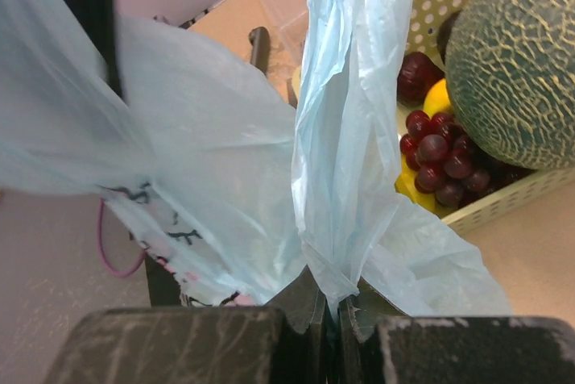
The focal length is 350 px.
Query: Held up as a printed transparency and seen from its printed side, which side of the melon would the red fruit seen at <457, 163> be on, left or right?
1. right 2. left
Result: 2
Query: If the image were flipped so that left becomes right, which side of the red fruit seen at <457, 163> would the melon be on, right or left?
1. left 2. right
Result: 1
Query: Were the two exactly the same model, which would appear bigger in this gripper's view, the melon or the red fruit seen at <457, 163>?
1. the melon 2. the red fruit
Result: 1
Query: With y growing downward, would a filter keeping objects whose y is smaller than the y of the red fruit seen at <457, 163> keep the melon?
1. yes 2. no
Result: 1
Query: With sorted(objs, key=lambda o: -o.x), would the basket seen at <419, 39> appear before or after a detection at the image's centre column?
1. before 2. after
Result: 1
